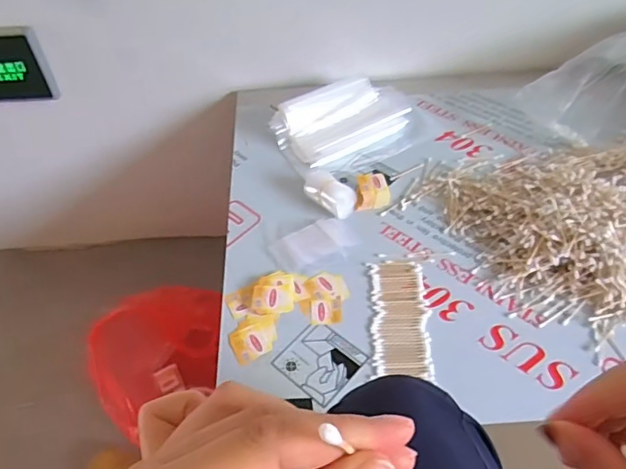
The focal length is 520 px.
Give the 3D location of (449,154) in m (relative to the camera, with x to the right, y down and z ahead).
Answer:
(0.246, -0.144, 0.935)

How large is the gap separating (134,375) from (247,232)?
504 millimetres

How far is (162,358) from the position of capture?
119.9 centimetres

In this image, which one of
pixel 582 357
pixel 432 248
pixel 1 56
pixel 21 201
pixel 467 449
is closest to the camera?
pixel 467 449

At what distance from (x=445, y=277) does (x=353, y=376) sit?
0.207m

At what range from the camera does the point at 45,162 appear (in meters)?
1.363

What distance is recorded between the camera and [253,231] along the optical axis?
0.827 m

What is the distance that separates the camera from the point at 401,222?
2.734 feet

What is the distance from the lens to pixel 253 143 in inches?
38.42

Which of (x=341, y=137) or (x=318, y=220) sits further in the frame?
(x=341, y=137)

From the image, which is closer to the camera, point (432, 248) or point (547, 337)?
point (547, 337)

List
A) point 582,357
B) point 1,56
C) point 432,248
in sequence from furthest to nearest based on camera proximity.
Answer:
point 1,56 > point 432,248 > point 582,357

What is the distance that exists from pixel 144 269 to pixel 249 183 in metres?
0.800

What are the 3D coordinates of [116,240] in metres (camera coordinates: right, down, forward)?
(-0.563, 0.016, 1.490)

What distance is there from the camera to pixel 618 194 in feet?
2.441

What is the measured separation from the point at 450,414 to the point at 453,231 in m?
0.448

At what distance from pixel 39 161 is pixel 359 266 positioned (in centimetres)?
101.6

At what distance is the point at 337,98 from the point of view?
99.6cm

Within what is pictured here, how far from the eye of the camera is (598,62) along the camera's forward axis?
90.7 cm

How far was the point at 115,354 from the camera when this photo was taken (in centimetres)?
106.0

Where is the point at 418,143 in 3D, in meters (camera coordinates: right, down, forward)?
(0.194, -0.169, 0.961)

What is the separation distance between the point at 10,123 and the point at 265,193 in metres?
0.870

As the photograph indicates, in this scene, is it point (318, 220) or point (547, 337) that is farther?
point (318, 220)
